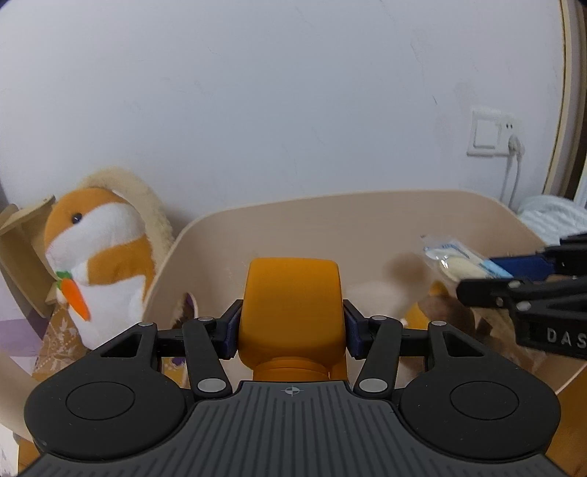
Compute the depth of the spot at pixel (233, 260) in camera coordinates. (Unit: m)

0.255

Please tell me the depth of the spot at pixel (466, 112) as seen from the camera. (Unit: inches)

14.0

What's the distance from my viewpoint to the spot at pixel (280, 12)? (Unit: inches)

9.3

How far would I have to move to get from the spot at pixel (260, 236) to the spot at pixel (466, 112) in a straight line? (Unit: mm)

398

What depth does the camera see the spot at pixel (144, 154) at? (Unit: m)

0.299

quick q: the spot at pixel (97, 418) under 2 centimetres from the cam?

nope

